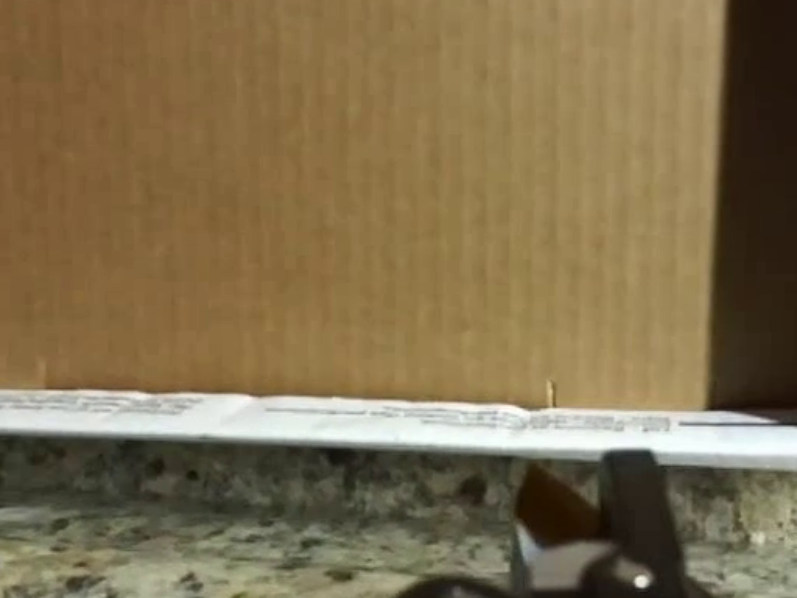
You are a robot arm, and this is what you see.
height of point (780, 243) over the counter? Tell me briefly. It's 0.0 cm up.
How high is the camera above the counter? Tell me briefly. The camera is at 31.3 cm.
